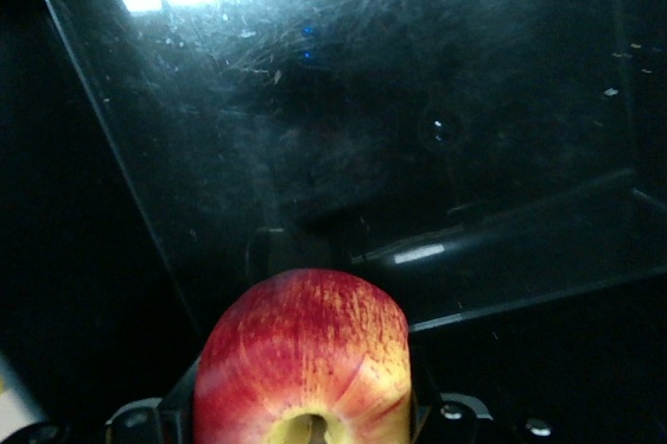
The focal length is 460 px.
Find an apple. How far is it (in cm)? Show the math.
Position in the image: (304, 374)
Endpoints: (197, 371), (411, 371)
Size in pixels = 411 - 197 = 214 px
Real size: about 5.8 cm
Depth = focal length * real size / size in pixels = 460 * 5.8 / 214 = 12.5 cm
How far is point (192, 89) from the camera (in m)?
0.203
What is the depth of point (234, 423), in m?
0.116
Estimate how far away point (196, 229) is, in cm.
22.9
